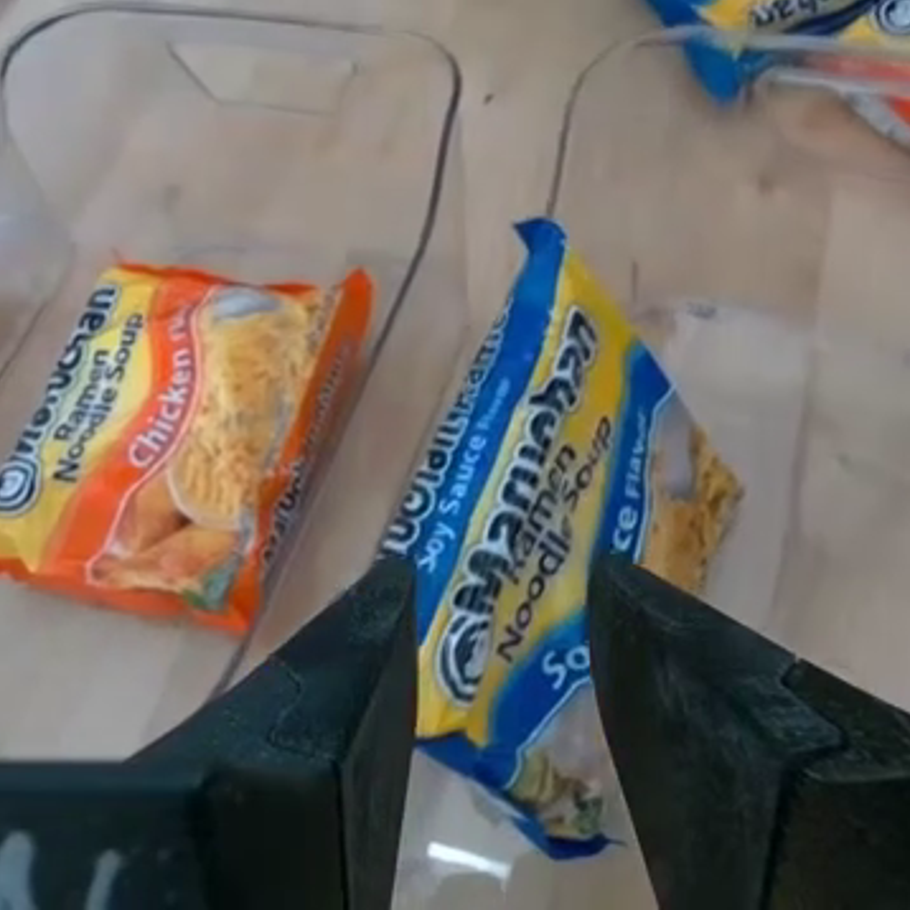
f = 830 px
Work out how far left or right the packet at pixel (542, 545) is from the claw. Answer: right: 1.5 cm
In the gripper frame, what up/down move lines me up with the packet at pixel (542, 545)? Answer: down: 2.8 cm
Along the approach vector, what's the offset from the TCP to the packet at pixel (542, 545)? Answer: 7.6 cm
